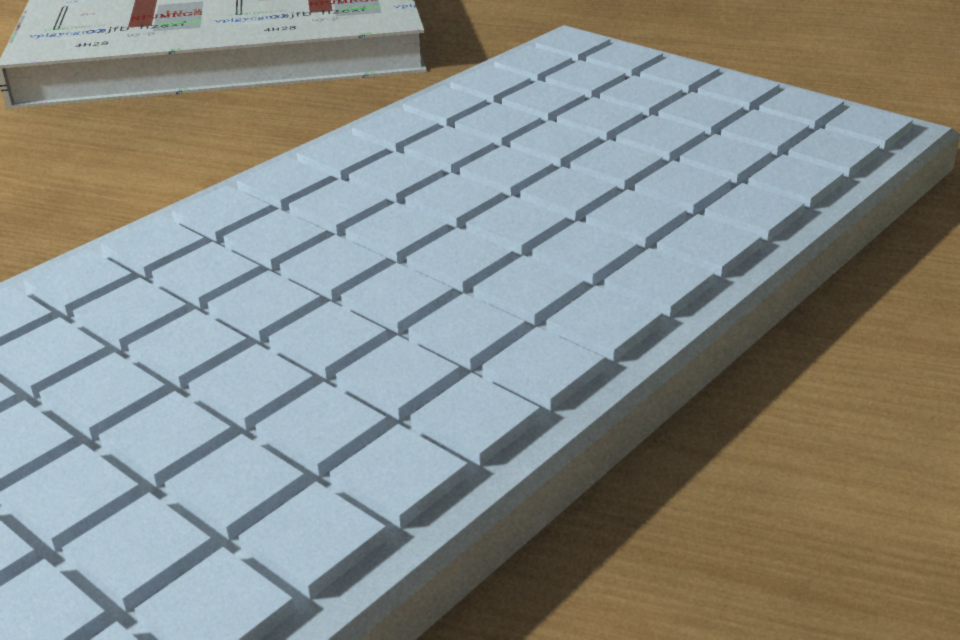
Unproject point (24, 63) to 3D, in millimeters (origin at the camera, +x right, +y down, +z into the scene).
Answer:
(-139, -78, 352)

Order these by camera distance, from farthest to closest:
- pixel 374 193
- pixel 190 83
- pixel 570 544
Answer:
pixel 190 83
pixel 374 193
pixel 570 544

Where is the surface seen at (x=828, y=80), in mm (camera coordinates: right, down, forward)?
(109, -75, 359)

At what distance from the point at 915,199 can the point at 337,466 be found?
0.174m

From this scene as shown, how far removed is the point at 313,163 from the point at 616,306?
0.097 meters

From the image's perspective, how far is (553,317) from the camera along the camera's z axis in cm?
22.4

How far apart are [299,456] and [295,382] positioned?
0.065ft

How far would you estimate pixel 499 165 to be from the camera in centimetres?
27.9

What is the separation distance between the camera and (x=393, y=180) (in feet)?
0.900

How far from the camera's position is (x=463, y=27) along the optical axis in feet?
1.337

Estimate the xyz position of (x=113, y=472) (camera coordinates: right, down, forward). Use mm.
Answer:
(-61, 25, 190)

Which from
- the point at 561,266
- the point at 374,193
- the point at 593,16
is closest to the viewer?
the point at 561,266

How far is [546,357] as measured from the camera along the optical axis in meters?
0.214

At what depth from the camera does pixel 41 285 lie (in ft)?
0.786

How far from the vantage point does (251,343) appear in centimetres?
22.5

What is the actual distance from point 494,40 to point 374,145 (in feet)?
0.400

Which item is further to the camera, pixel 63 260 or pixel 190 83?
pixel 190 83

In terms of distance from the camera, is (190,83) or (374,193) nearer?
(374,193)

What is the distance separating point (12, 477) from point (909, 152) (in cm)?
21.8

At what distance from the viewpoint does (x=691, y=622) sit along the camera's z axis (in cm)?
18.2

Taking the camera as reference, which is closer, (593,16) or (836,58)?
(836,58)

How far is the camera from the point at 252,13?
0.384 metres

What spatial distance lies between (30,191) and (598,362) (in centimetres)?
18.0
